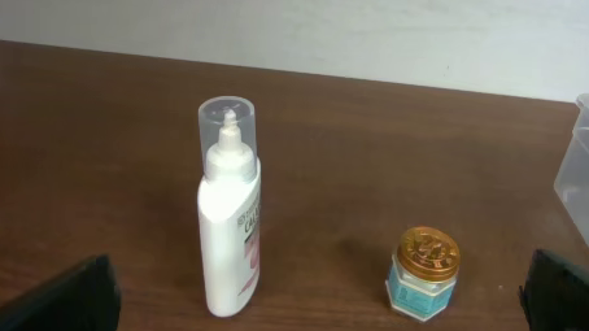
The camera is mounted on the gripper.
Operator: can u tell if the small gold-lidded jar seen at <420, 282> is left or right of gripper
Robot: Right
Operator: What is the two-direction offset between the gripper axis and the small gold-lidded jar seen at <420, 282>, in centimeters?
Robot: Right: 6.0 cm, then down: 13.2 cm
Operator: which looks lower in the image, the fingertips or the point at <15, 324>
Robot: The point at <15, 324>
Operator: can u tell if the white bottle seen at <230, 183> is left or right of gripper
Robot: Left
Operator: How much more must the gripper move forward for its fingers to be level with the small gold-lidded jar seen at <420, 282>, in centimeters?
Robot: About 12.3 cm
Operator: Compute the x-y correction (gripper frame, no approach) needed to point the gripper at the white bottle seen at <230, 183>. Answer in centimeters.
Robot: Left: 5.1 cm, then down: 5.5 cm
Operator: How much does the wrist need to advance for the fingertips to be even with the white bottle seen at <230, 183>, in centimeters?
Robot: About 11.8 cm
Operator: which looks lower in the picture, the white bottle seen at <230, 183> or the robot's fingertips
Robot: The robot's fingertips
